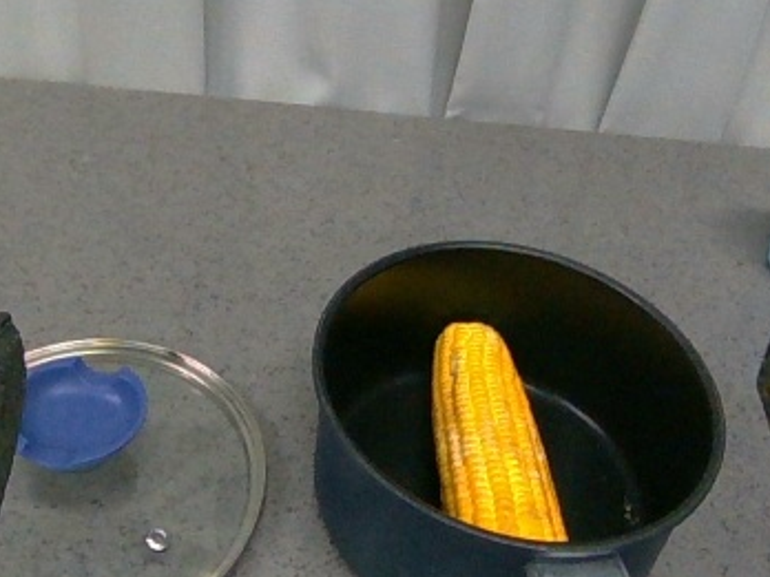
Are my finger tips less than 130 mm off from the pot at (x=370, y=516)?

No.

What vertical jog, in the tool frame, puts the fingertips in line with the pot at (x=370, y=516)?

214 mm down.

